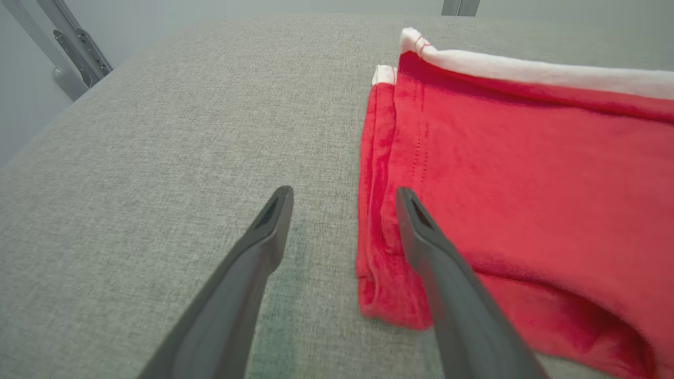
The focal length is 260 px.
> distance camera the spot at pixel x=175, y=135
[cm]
16.6
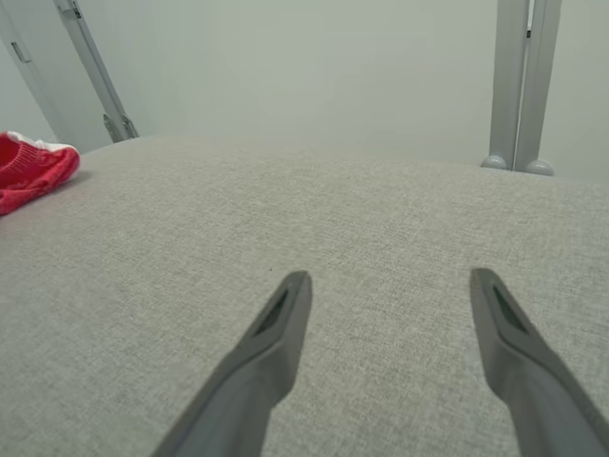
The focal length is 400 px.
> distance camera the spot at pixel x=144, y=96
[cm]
107.7
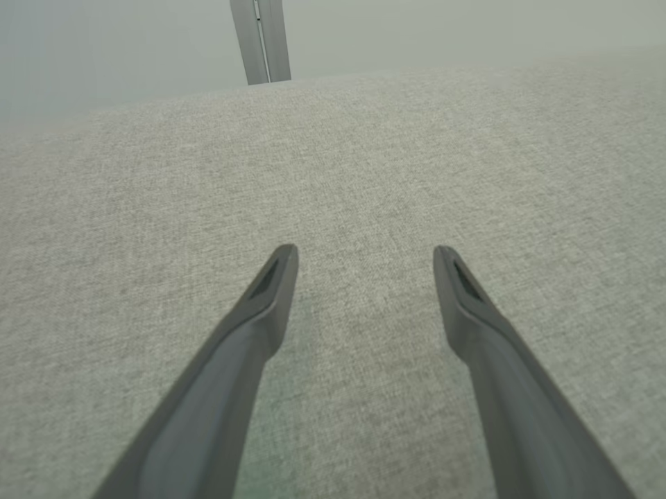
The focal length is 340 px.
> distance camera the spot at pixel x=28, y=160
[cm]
20.1
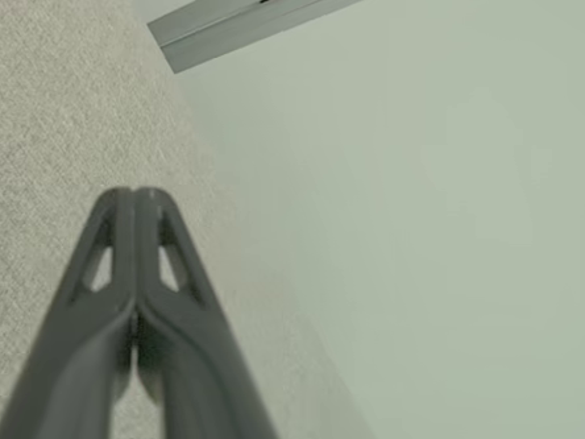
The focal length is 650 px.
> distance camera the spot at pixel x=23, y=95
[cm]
23.9
